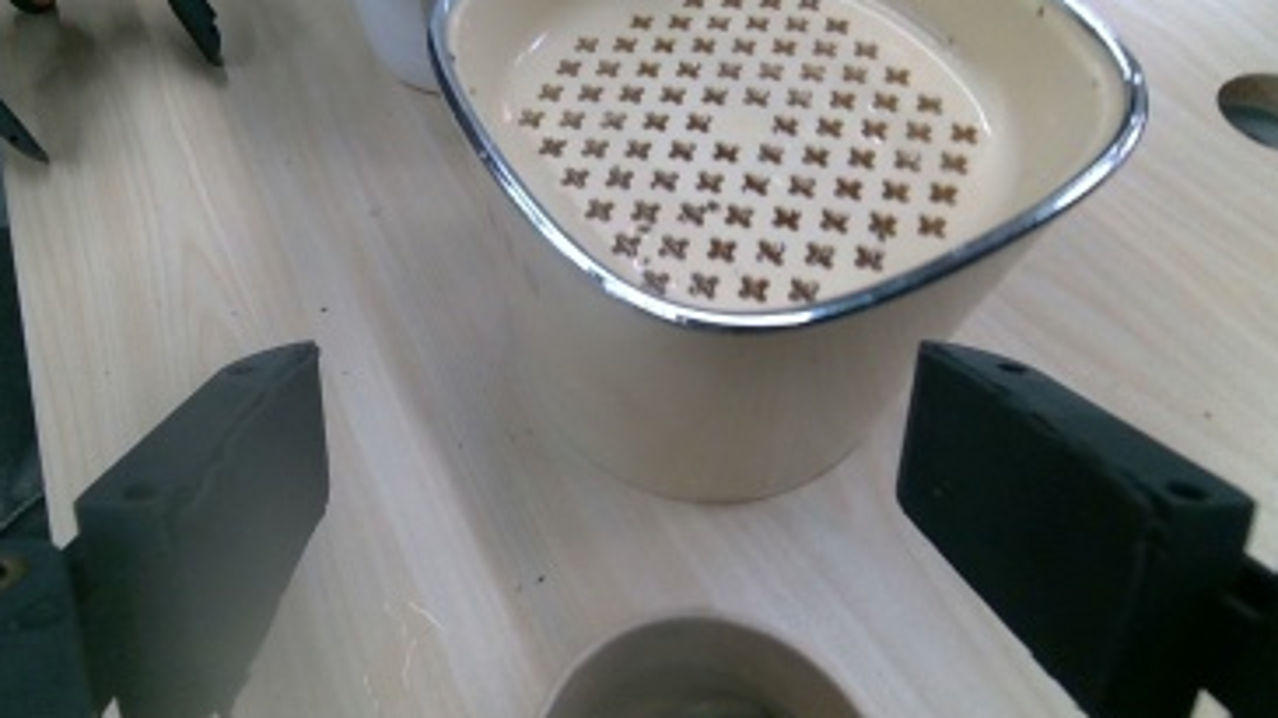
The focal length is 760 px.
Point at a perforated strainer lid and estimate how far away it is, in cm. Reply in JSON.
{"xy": [765, 134], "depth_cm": 19.7}
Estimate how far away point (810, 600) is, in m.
0.23
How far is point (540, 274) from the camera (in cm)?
17.7
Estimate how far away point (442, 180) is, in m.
0.34
